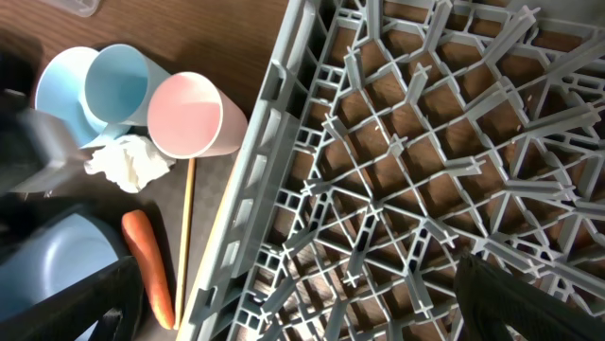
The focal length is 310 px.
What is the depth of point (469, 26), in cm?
28.2
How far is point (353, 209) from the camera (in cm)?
30.9
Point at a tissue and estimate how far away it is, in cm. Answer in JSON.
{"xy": [133, 164], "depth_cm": 34.9}
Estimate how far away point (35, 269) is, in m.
0.395
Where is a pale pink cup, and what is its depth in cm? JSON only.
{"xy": [196, 119], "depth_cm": 31.5}
